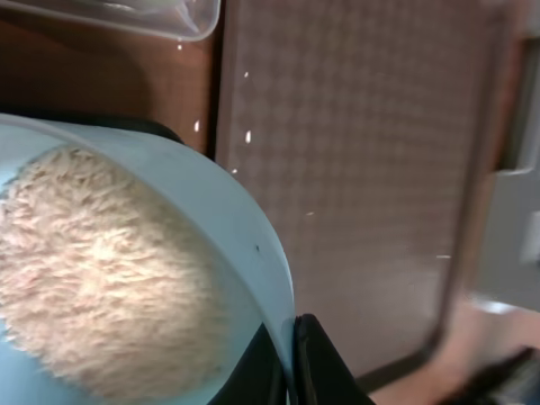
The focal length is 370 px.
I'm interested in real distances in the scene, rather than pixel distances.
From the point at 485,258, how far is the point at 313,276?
9.95 inches

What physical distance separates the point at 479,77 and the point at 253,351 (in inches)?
15.46

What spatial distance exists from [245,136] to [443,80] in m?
0.215

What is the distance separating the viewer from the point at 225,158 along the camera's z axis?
0.226 meters

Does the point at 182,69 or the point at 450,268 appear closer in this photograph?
the point at 182,69

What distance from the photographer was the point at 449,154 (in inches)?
14.14

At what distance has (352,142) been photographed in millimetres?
283

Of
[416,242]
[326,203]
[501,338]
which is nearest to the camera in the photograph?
[326,203]

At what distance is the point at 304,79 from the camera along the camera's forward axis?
0.807 feet

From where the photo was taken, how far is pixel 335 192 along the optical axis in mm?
284

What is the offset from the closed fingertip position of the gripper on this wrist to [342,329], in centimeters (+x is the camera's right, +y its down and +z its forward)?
(6.1, 7.9, 22.7)

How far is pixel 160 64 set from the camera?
0.643 feet

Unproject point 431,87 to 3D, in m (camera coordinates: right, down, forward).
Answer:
(0.146, -0.104, 0.322)

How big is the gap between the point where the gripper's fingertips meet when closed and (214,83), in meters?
0.162

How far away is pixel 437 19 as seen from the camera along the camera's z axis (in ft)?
1.011

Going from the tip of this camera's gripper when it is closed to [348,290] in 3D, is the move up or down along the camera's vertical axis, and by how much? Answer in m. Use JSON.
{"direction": "down", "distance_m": 0.043}

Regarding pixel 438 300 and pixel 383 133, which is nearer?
pixel 383 133

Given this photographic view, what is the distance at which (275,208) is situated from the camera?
0.255 metres

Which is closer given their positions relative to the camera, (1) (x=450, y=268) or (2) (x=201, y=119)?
(2) (x=201, y=119)

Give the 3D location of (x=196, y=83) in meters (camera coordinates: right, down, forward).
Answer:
(-0.042, -0.067, 0.209)

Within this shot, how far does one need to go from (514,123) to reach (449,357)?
0.962ft

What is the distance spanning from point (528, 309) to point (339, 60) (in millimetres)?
340

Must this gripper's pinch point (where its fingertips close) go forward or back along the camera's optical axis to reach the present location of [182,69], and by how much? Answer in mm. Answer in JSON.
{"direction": "forward", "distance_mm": 108}

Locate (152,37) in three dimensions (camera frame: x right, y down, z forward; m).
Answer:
(-0.061, -0.085, 0.191)

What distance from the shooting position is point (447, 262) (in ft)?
1.307

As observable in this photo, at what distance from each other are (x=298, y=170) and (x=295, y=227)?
0.042 metres

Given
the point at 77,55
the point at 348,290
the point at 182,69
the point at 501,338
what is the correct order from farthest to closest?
1. the point at 501,338
2. the point at 348,290
3. the point at 182,69
4. the point at 77,55
